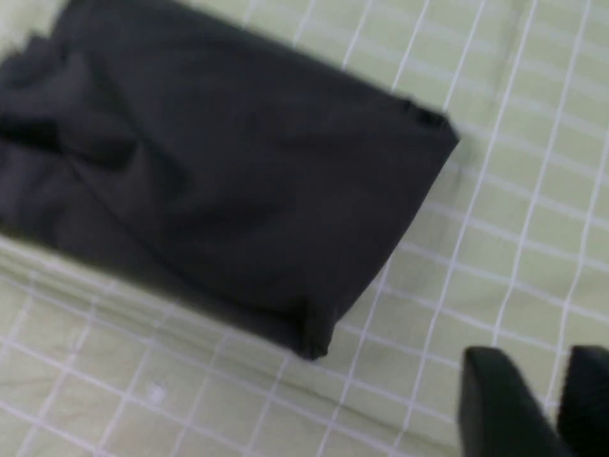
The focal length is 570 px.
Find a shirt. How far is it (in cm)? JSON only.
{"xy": [196, 178], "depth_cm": 42.6}
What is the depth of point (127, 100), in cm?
44.8
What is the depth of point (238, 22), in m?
0.522
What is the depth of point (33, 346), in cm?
42.5
